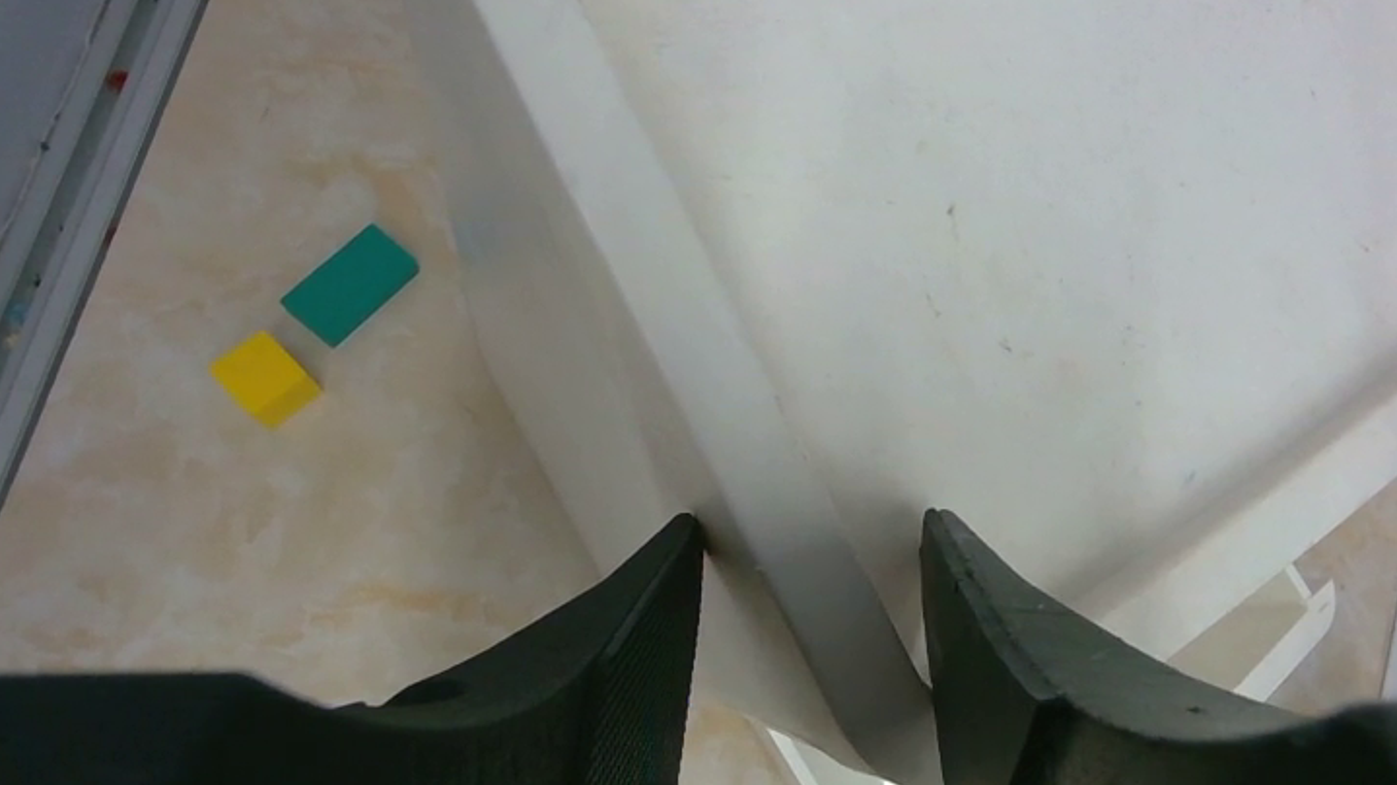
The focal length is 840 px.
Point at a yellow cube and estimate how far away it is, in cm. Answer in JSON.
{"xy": [257, 370], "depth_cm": 32.1}
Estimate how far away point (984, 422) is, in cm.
16.2
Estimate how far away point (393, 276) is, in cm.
35.6
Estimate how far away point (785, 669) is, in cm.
14.1
